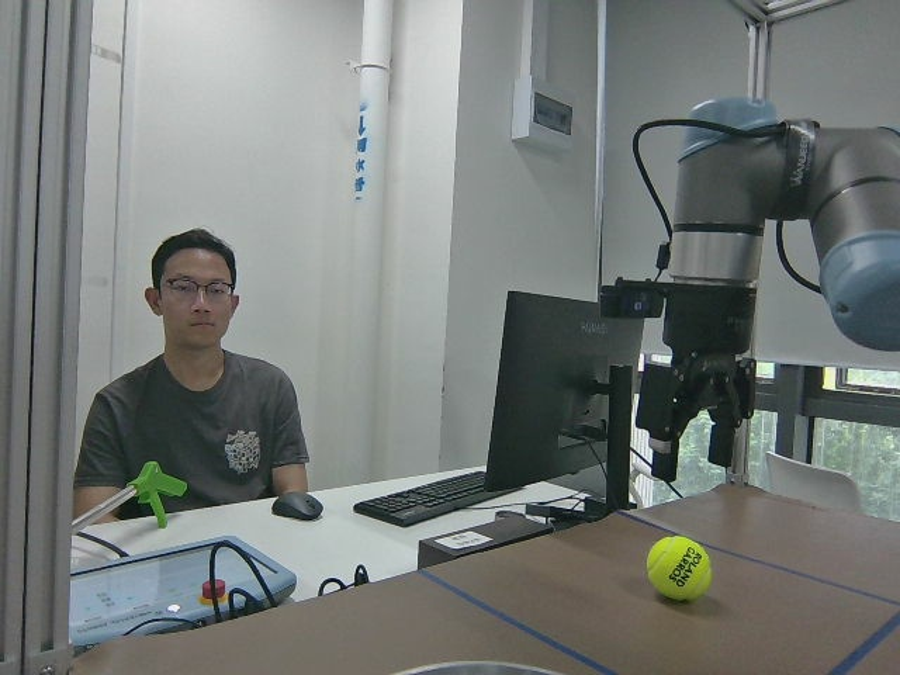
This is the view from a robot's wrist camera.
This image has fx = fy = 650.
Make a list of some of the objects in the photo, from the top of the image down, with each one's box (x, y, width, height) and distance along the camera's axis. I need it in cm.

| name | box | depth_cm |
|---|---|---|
| white pipe | [346, 0, 48, 474] | 262.3 |
| white pipe | [520, 0, 28, 80] | 263.3 |
| white electrical box | [512, 75, 62, 75] | 264.2 |
| black computer monitor | [485, 291, 158, 218] | 113.5 |
| white chair | [766, 451, 96, 62] | 179.5 |
| green plastic clamp | [128, 461, 59, 68] | 114.3 |
| black keyboard | [353, 471, 163, 56] | 134.9 |
| black computer mouse | [271, 491, 52, 29] | 126.8 |
| black box | [418, 515, 136, 55] | 104.6 |
| yellow tennis ball | [647, 536, 65, 64] | 70.8 |

